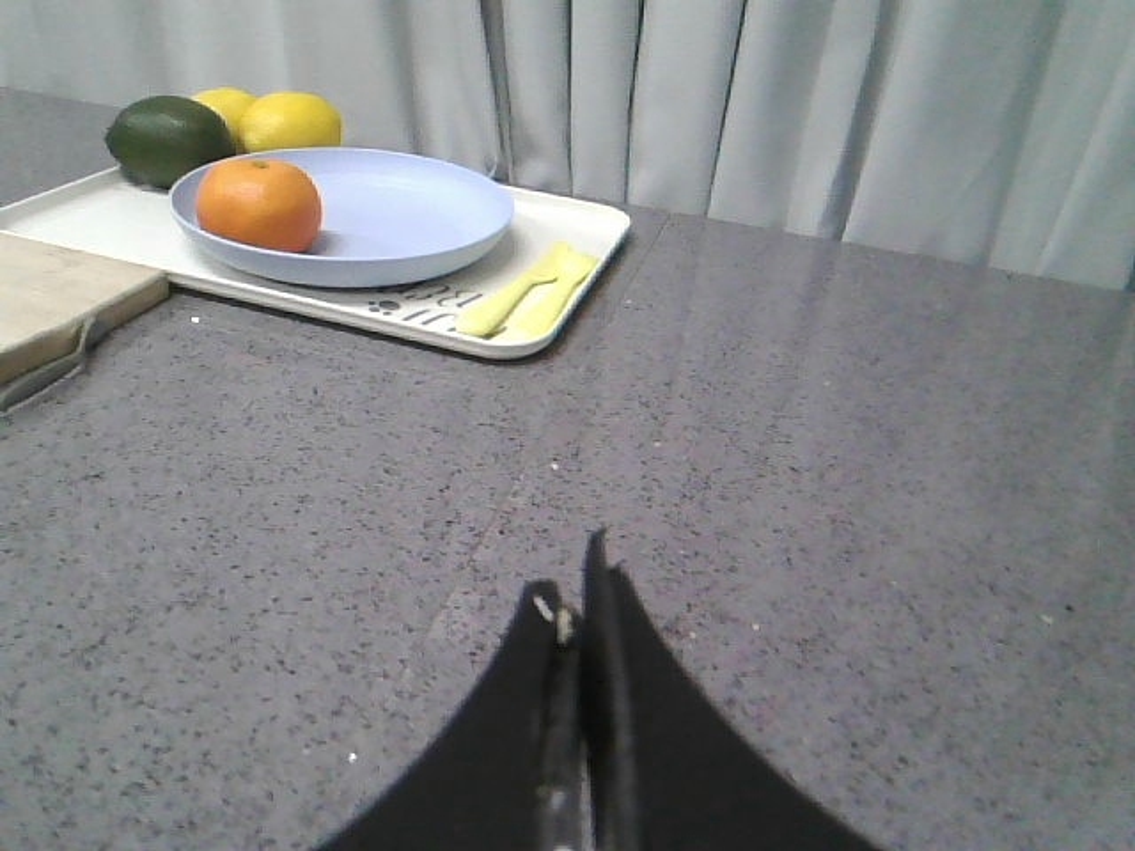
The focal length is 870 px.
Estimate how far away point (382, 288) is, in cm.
54.6
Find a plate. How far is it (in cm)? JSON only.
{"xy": [408, 217], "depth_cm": 66.2}
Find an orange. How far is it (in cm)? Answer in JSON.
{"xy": [258, 202], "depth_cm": 51.7}
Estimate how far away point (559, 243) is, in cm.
63.2
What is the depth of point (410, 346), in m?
0.491
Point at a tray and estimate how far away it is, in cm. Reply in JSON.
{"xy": [100, 213], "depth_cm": 60.5}
